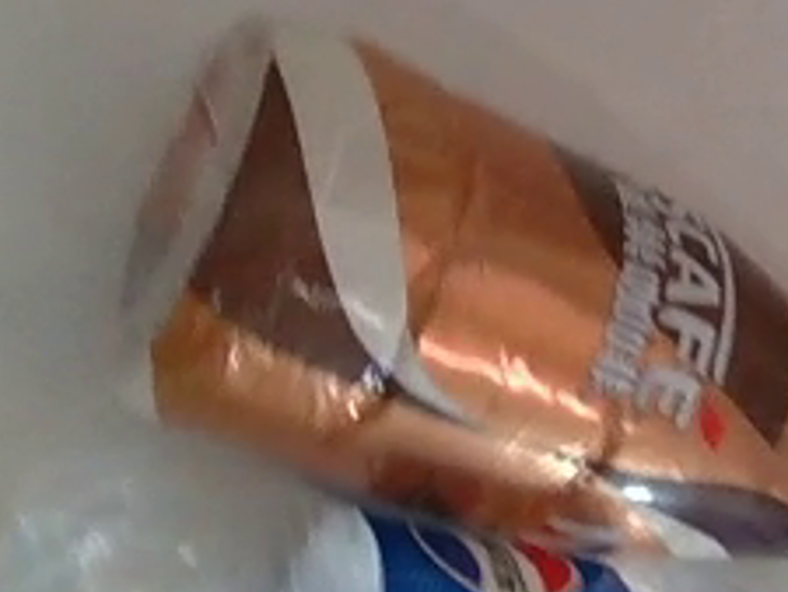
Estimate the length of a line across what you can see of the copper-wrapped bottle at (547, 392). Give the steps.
Actual span ≈ 5.4 cm
Opposite edges: (482, 529), (646, 188)
Span in pixels = √((646 - 482)² + (529 - 188)²) = 378 px
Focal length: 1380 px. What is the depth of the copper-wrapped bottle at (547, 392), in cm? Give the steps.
Depth = focal length × actual span / span in pixels = 1380 × 5.4 / 378 = 19.7 cm
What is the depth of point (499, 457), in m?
0.19
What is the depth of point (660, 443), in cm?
19.4
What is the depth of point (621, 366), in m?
0.19
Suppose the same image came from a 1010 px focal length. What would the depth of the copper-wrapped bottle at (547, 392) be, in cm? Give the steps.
Depth = focal length × actual span / span in pixels = 1010 × 5.4 / 378 = 14.4 cm
